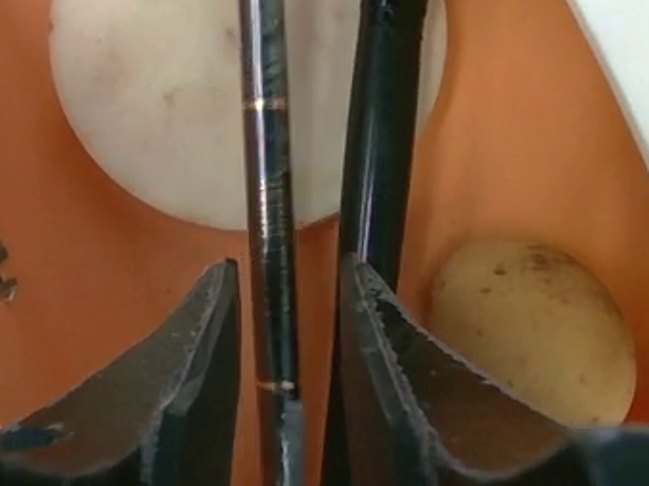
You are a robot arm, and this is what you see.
How far away does the spot at x=552, y=98 sit from the point where this was shot?
A. 0.09 meters B. 0.19 meters
B. 0.19 meters
How far into the scene is the spot at x=437, y=215, counting from the camera?
A. 0.09 meters B. 0.13 meters C. 0.19 meters
C. 0.19 meters
distance from camera to the spot at x=39, y=87?
A. 0.19 meters B. 0.29 meters
A. 0.19 meters
What distance separates the spot at x=69, y=23 from the camera?
A. 0.05 meters B. 0.18 meters C. 0.09 meters D. 0.02 meters
B. 0.18 meters
Find the depth of the spot at x=188, y=125.
A. 0.18 meters B. 0.30 meters C. 0.51 meters
A. 0.18 meters
Now find how far the spot at x=188, y=125 is from the spot at x=437, y=215.
A. 0.03 meters B. 0.04 meters C. 0.06 meters
C. 0.06 meters
How far from the camera would you say the spot at x=469, y=307 is?
A. 0.49 meters B. 0.29 meters C. 0.17 meters
C. 0.17 meters
Depth of the spot at x=29, y=217 from the viewer?
A. 0.10 meters B. 0.18 meters
B. 0.18 meters
